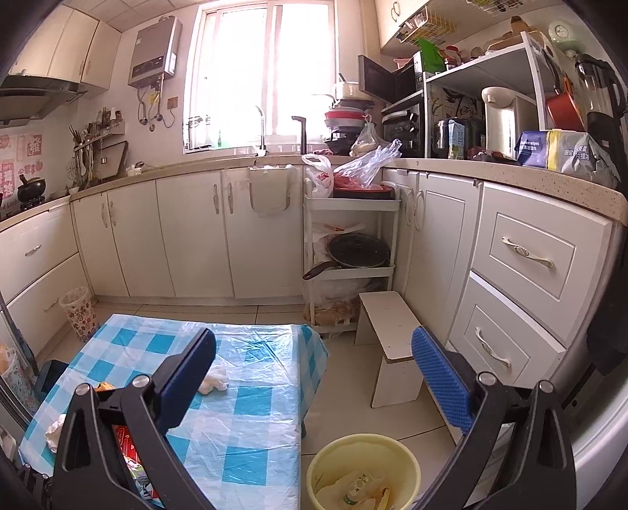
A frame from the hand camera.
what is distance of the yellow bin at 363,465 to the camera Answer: I'd estimate 394 mm.
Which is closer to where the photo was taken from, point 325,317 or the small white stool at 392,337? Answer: The small white stool at 392,337 is closer to the camera.
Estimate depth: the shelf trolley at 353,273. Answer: Estimated at 952 mm.
